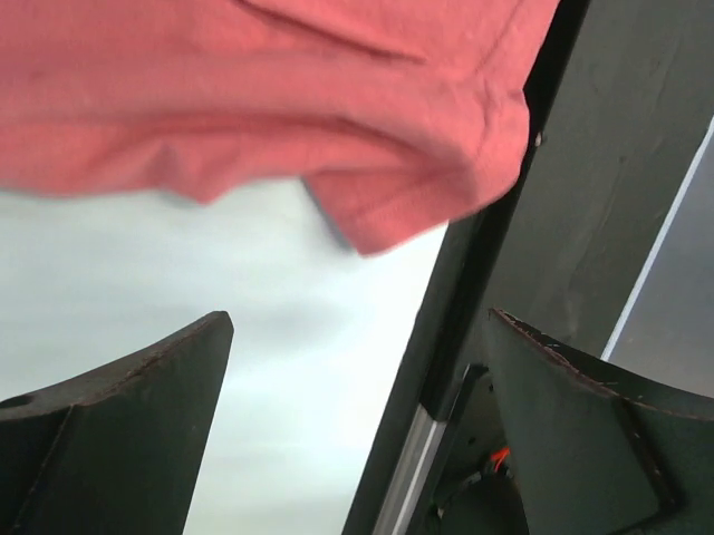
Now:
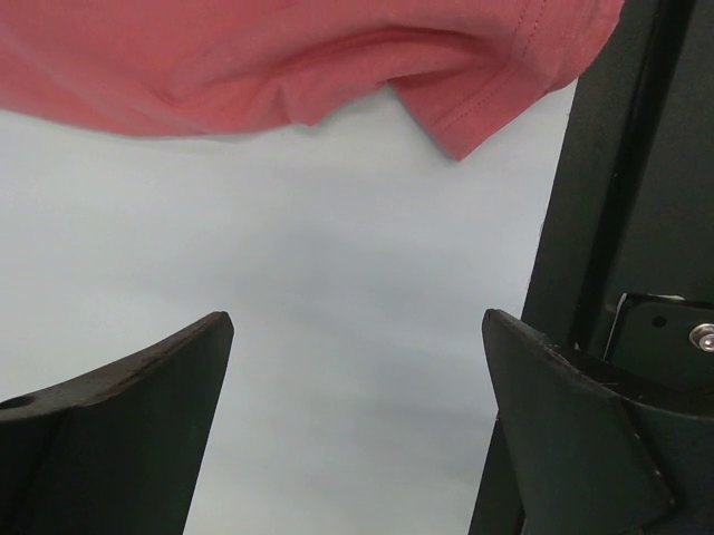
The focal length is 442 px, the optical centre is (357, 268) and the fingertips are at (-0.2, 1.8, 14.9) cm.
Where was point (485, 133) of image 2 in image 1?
[403, 235]
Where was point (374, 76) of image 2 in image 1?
[308, 162]
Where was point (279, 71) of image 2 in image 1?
[167, 130]
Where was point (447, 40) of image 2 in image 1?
[386, 144]
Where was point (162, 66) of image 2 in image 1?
out of view
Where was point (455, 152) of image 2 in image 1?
[365, 246]
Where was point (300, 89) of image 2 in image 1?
[204, 157]
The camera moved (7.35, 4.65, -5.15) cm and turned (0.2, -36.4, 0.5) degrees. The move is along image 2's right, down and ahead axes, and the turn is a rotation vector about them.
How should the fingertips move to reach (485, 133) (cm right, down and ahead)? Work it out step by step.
Same point in image 1: (403, 235)
Lens distortion: small
With the camera's turn undone = (403, 235) rotated by (-0.2, 36.4, -0.5) degrees = (759, 223)
Disparity in x = 759 - 485 = 274 px
Pixels from centre = 759 - 357 = 402 px
Depth = (focal length * move right - pixels from centre * move ahead) / disparity = (442 * 7.35 - 402 * (-5.15)) / 274 = (3248.7 - (-2070.3)) / 274 = 5319 / 274 = 19.4 cm
Right of the camera = (x - centre x) * depth / focal length = (485 - 357) * 19.4 / 442 = 5.6 cm
Down from the camera = (y - centre y) * depth / focal length = (133 - 268) * 19.4 / 442 = -5.9 cm
Offset = (right, down, depth) - fingertips = (5.6, -5.9, 19.4) - (-0.2, 1.8, 14.9) = (5.8, -7.7, 4.5) cm
Between the fingers? no
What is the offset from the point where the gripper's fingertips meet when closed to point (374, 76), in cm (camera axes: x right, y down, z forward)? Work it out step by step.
Same point in image 1: (308, 162)
Lens distortion: small
With the camera's turn undone = (308, 162) rotated by (-0.2, 36.4, -0.5) degrees = (612, 147)
Disparity in x = 612 - 374 = 238 px
Pixels from centre = 612 - 357 = 255 px
Depth = (focal length * move right - pixels from centre * move ahead) / disparity = (442 * 7.35 - 255 * (-5.15)) / 238 = (3248.7 - (-1313.25)) / 238 = 4561.95 / 238 = 19.2 cm
Right of the camera = (x - centre x) * depth / focal length = (374 - 357) * 19.2 / 442 = 0.7 cm
Down from the camera = (y - centre y) * depth / focal length = (76 - 268) * 19.2 / 442 = -8.3 cm
Offset = (right, down, depth) - fingertips = (0.7, -8.3, 19.2) - (-0.2, 1.8, 14.9) = (0.9, -10.1, 4.3) cm
Between the fingers? no
